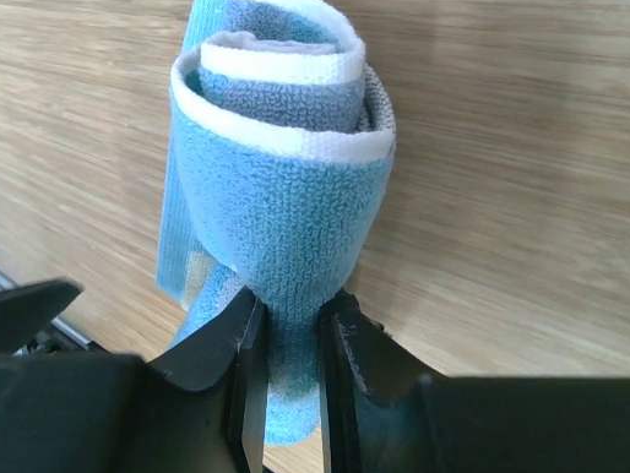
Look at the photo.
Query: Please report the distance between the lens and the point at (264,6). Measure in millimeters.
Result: 141 mm, roughly.
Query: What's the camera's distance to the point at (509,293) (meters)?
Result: The depth is 0.149 m.
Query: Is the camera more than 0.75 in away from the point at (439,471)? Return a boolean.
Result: true
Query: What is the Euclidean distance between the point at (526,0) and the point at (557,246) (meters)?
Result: 0.065 m
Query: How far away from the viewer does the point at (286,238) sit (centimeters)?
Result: Close to 10.7 cm.
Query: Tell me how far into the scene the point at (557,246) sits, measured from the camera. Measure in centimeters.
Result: It's about 13.5 cm away.
